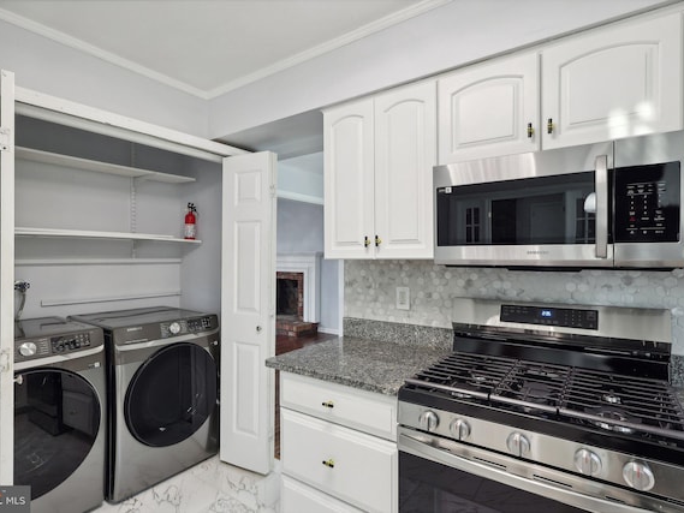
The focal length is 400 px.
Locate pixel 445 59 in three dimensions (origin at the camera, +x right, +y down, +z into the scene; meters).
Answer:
(0.44, -0.85, 1.72)

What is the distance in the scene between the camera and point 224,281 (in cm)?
262

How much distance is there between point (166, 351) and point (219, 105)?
165 centimetres

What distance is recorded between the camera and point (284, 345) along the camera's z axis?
590cm

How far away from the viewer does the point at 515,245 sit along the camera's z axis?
59.6 inches

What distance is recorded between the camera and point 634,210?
4.30 ft

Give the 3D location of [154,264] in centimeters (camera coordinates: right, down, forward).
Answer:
(-143, 6, 298)

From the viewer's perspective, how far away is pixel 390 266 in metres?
2.18

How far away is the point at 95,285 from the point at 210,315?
2.61 feet

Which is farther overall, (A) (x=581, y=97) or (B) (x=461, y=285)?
(B) (x=461, y=285)

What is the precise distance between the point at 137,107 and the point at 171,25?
2.17 ft

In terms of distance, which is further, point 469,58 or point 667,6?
point 469,58

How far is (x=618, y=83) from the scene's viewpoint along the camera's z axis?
1364mm

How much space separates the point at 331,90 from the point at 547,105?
1.05 meters

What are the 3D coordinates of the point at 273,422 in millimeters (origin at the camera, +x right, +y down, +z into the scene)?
(-434, 1048, 2489)

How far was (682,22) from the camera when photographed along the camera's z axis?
128 cm

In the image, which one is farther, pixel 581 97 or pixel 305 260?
pixel 305 260

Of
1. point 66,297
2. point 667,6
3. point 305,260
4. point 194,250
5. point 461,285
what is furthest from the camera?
point 305,260

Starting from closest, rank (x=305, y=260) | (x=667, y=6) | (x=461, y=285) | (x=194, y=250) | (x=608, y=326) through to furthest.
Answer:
(x=667, y=6) → (x=608, y=326) → (x=461, y=285) → (x=194, y=250) → (x=305, y=260)

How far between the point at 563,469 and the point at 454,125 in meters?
1.29

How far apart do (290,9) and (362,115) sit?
1.88 feet

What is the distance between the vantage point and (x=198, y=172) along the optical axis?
3071mm

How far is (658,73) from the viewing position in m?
1.31
